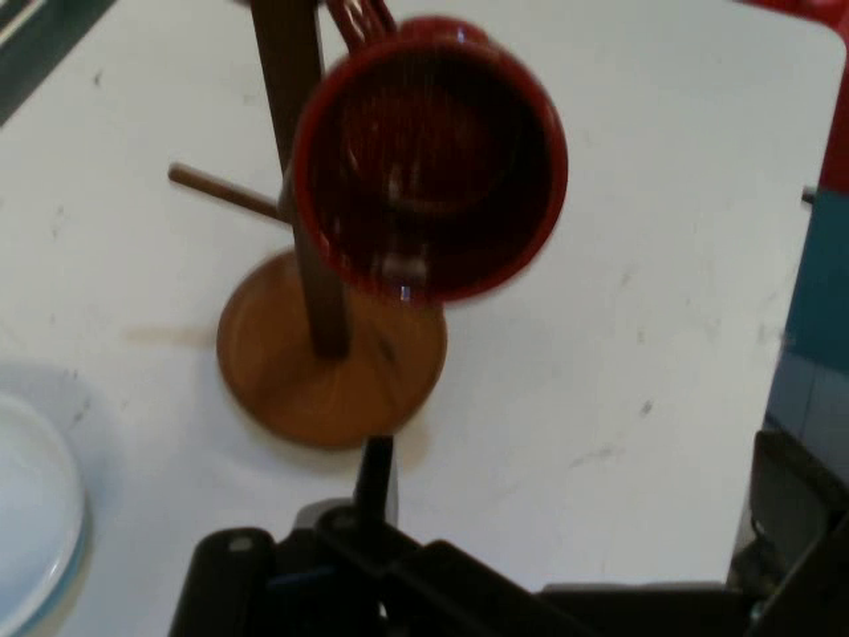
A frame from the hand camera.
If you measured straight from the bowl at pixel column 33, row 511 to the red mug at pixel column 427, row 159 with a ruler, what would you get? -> 31.3 cm
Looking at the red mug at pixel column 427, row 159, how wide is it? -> 10.0 cm
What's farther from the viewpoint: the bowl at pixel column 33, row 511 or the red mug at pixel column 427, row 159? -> The bowl
